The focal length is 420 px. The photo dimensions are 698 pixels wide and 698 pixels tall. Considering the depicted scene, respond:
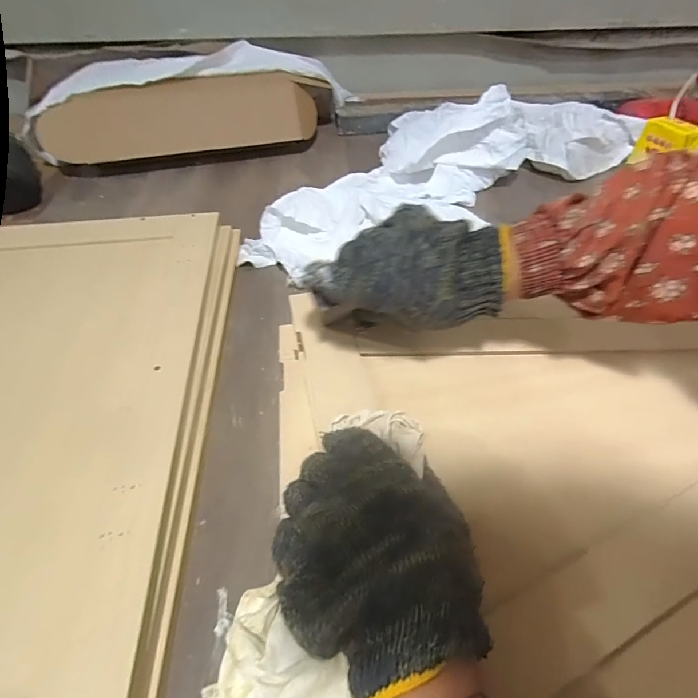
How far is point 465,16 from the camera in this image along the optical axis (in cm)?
113.6

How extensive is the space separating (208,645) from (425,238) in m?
0.301

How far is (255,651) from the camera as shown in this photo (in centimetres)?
20.4

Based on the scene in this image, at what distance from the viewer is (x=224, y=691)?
0.677 ft

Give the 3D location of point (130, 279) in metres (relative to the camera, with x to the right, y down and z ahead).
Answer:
(-0.262, -0.084, 0.501)

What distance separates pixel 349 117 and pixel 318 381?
2.240 feet

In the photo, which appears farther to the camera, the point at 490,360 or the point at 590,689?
the point at 490,360

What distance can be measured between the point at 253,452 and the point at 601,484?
0.265 m

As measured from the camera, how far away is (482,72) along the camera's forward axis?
103.2 centimetres

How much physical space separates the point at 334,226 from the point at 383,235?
0.311 metres

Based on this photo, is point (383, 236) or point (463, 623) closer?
point (463, 623)

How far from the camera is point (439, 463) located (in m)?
0.288

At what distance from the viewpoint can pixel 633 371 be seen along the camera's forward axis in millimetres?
343

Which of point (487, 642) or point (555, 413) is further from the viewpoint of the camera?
point (555, 413)

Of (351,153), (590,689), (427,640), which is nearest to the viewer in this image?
(427,640)

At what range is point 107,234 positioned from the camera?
51.5 centimetres

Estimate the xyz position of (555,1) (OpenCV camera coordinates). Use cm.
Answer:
(52.6, -88.6, 106.3)

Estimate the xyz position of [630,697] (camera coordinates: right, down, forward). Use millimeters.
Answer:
(136, 169, 202)

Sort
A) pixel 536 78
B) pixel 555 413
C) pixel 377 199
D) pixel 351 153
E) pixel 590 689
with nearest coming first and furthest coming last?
pixel 590 689
pixel 555 413
pixel 377 199
pixel 351 153
pixel 536 78

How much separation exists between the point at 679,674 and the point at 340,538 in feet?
0.596

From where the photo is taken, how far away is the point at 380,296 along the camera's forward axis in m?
0.281

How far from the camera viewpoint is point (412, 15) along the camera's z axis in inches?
45.65

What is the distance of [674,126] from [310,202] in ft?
1.728
